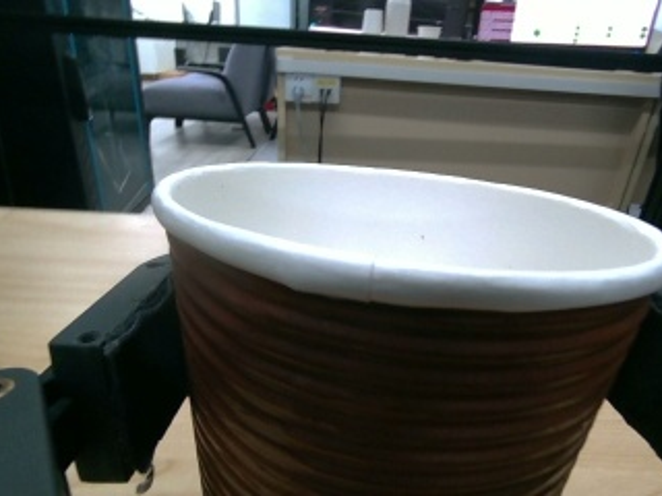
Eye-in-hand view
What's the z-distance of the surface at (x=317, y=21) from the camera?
1.648m from the camera.

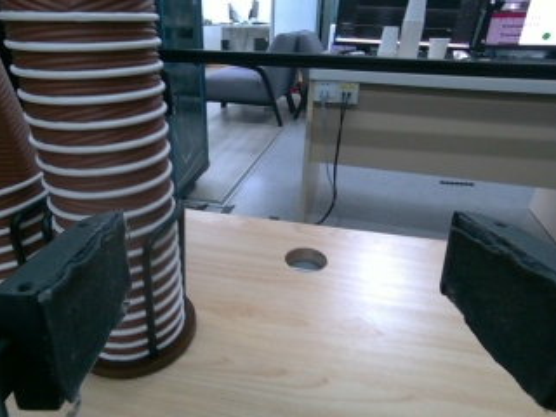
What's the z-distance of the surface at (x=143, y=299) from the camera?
0.271m from the camera.

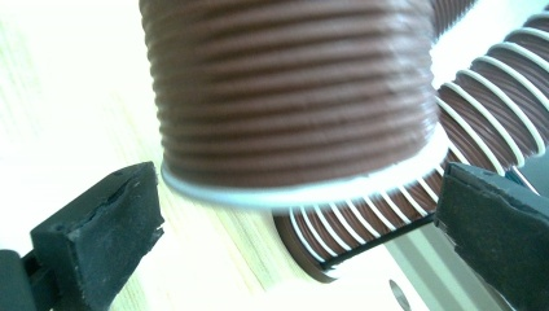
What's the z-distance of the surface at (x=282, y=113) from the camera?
0.058m from the camera.

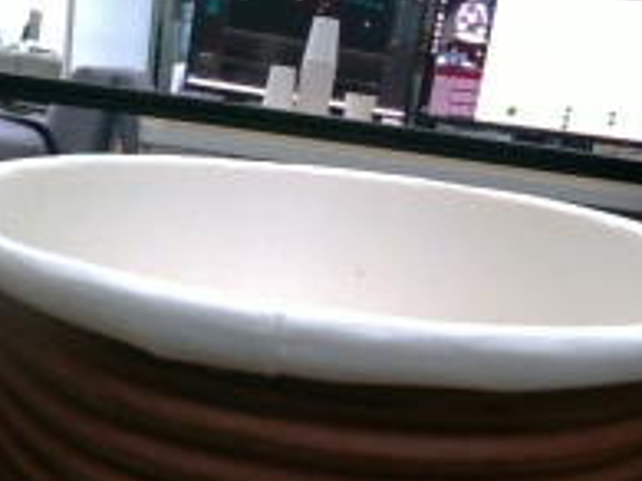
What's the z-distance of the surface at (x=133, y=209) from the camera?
0.115m from the camera.

